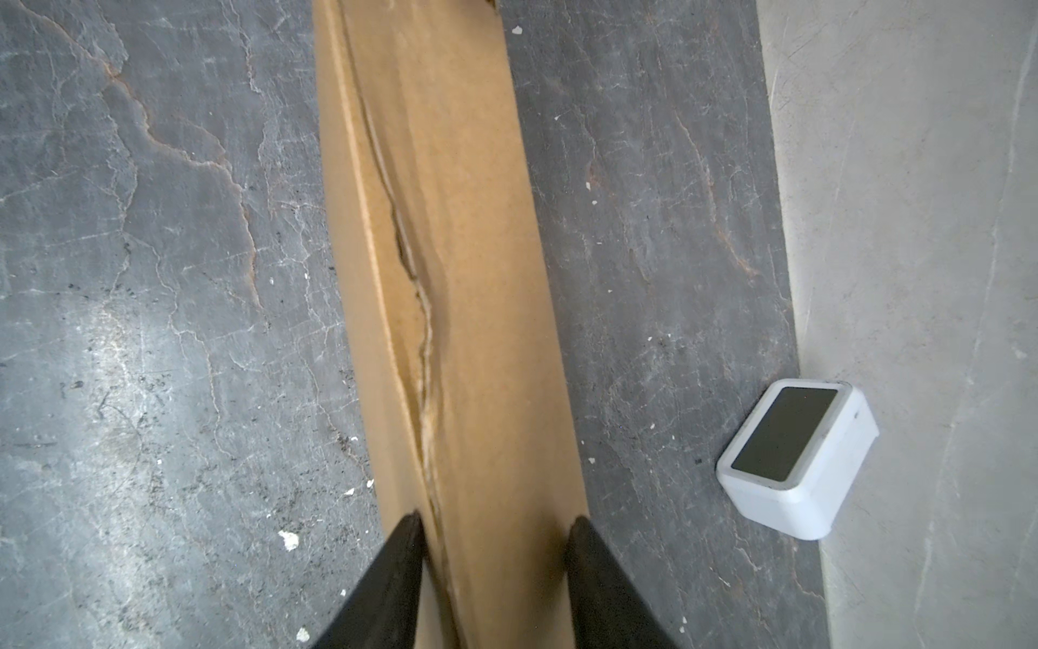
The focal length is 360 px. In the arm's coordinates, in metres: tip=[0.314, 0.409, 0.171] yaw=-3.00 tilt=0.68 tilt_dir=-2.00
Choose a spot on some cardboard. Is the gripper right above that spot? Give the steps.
Cardboard: pixel (427, 181)
Going straight down, the gripper lands at: (491, 533)
Offset right in the image ≈ -0.021 m
Offset up in the image ≈ 0.081 m
Image right, in the arm's axes = (cos(yaw), sin(yaw)) = (cos(-3.00), sin(-3.00)) = (-0.990, -0.141)
Image up, in the arm's axes = (-sin(yaw), cos(yaw)) = (0.141, -0.990)
Move = offset right × image right + offset up × image up = -0.021 × (-0.990, -0.141) + 0.081 × (0.141, -0.990) = (0.032, -0.077) m
Goal = tip + move = (0.314, 0.409) + (0.032, -0.077) = (0.346, 0.332) m
Length of the move = √(0.032² + (-0.077)²) = 0.083 m
Lined up (within 0.02 m)? 0.083 ≥ 0.02, so no
